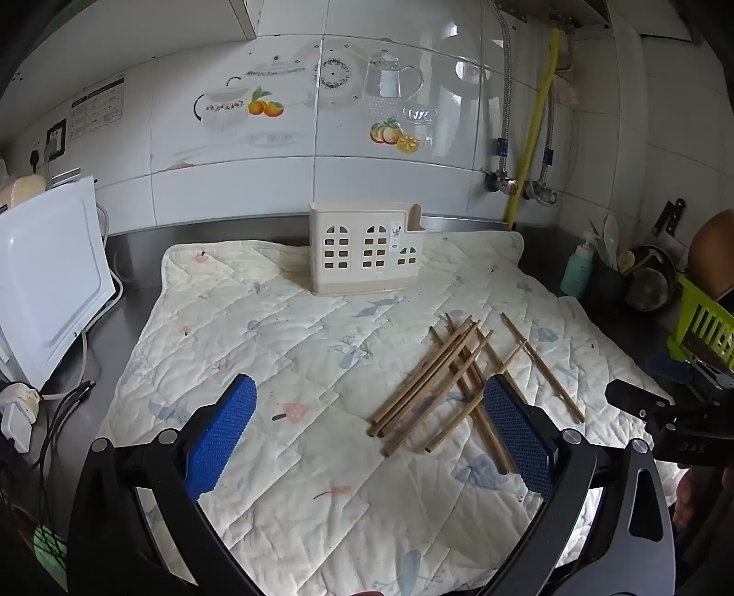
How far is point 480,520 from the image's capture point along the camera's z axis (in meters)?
0.160

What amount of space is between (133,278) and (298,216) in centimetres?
39.4

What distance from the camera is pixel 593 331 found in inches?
15.85

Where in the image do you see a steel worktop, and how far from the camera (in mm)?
[133, 257], 432 mm

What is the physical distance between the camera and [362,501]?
179mm

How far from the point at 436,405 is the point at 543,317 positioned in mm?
306

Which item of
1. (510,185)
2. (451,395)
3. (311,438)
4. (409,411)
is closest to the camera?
(311,438)

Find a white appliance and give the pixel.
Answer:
(46, 275)

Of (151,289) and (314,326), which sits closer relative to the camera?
(314,326)

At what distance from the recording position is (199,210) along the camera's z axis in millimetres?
449

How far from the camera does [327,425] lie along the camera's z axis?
244 mm

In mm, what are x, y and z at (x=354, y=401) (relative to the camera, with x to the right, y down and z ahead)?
(-16, 106, 274)

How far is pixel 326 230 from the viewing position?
0.410 meters

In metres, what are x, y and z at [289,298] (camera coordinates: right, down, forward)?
(-0.129, 0.002, 0.444)

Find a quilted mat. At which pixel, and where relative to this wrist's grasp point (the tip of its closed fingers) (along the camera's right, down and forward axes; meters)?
[285, 349], offset (-0.104, 0.030, 0.204)

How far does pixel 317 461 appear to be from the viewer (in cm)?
20.9

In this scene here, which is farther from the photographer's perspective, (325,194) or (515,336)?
(325,194)

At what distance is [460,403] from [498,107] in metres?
0.596

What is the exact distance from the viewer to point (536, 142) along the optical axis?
49.5 centimetres

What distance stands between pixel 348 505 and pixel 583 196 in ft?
2.640
